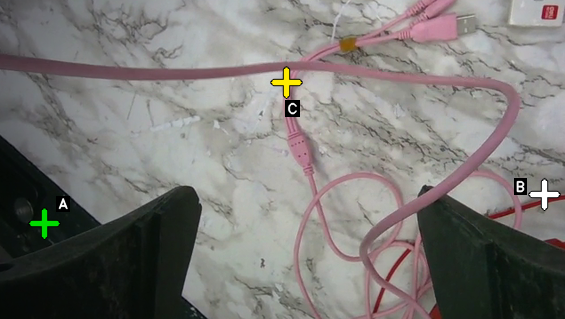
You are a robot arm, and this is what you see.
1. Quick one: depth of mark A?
473 mm.
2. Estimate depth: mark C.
314 mm.
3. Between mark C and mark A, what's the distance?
347 mm.
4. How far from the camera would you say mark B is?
251 mm.
